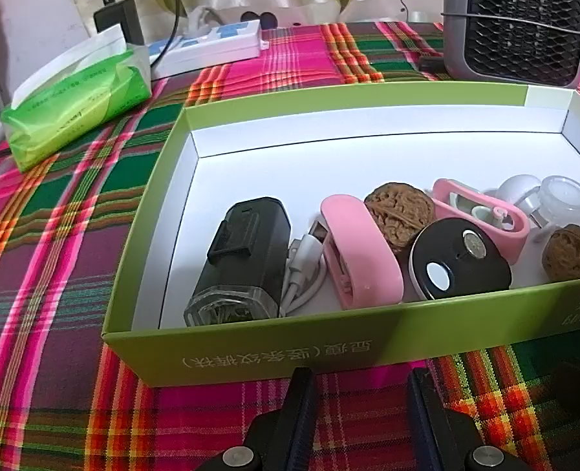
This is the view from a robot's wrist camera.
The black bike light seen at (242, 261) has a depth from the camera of 127 mm.
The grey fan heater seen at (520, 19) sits 221 mm from the camera.
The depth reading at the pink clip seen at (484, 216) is 151 mm.
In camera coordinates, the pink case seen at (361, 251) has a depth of 132 mm.
